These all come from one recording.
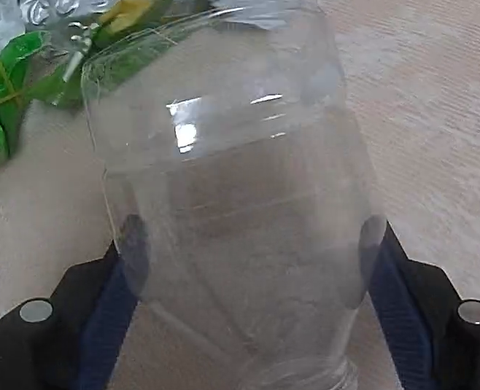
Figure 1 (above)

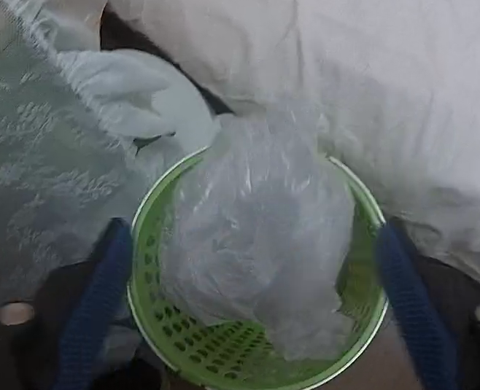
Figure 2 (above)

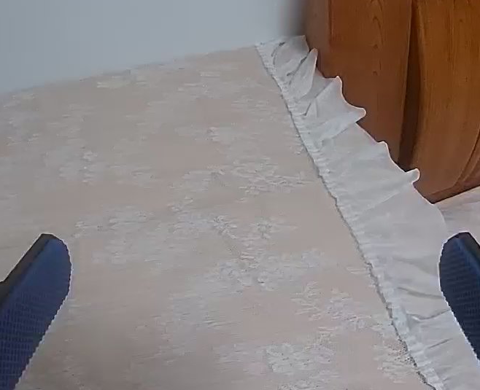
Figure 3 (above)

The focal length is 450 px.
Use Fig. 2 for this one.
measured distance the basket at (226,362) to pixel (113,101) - 304 millimeters
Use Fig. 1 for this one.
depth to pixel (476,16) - 182 millimeters
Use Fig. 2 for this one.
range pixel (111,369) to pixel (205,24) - 651 millimeters
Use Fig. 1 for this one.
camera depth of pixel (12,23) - 235 millimeters
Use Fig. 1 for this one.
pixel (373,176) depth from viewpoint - 174 millimeters
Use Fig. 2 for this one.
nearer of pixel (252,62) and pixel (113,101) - Pixel (113,101)
